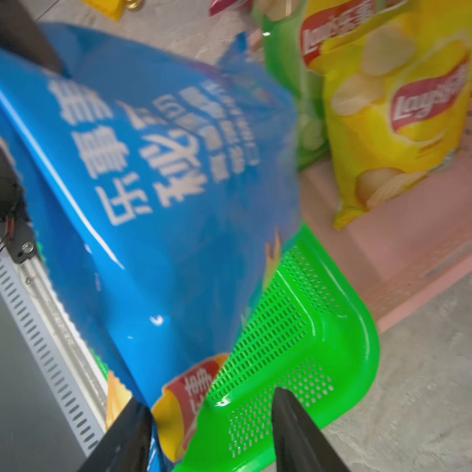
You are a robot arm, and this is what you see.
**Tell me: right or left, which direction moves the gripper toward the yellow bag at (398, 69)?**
Right

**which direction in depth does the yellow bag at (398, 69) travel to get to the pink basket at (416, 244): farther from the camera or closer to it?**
Farther

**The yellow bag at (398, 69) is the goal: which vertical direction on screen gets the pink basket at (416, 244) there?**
Up

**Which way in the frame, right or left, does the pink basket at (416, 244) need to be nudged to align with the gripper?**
Left

